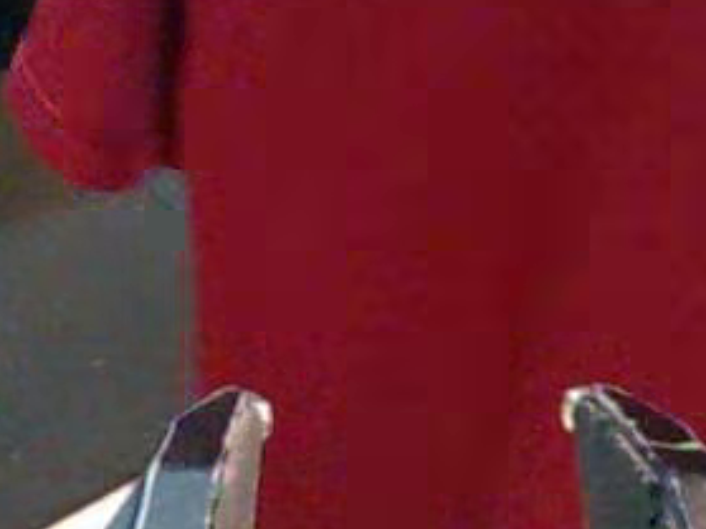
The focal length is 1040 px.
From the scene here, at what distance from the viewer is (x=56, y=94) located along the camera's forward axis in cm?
38.5

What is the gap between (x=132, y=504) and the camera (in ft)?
0.28

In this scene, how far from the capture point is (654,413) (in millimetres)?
98

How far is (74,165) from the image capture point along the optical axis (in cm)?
39.7

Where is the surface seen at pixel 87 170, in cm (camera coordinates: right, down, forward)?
(-10.3, -3.6, 39.8)

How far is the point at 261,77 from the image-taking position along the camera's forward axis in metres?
0.34

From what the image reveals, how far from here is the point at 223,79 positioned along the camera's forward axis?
1.158ft

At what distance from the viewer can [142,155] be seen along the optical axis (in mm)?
401

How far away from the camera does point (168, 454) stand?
91 mm

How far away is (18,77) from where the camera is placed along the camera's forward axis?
1.303 ft
